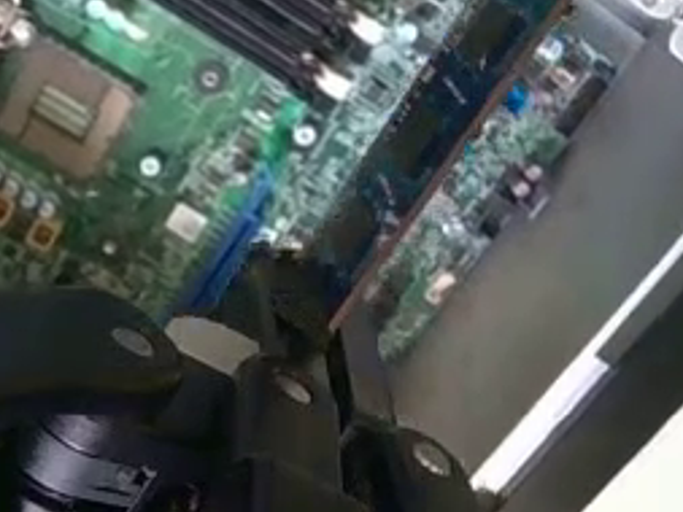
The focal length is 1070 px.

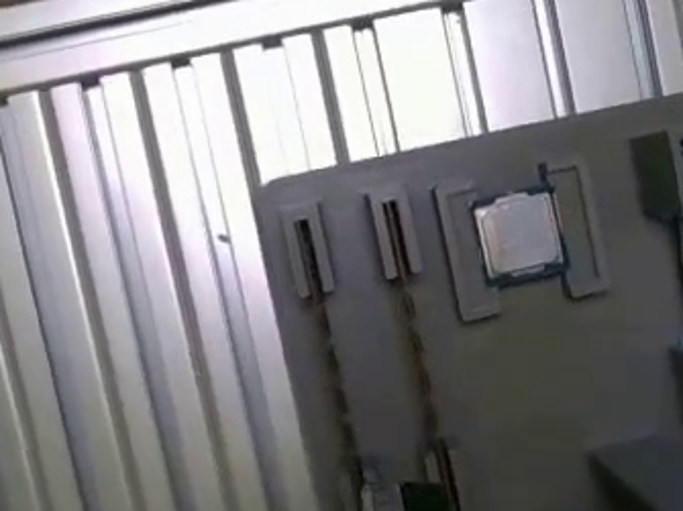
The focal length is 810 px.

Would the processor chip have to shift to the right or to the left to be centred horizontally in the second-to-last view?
right
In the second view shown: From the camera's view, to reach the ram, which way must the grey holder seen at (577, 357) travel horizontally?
left
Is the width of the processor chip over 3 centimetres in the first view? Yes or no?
yes
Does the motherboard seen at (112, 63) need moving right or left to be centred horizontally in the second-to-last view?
right
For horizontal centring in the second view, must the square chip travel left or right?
left
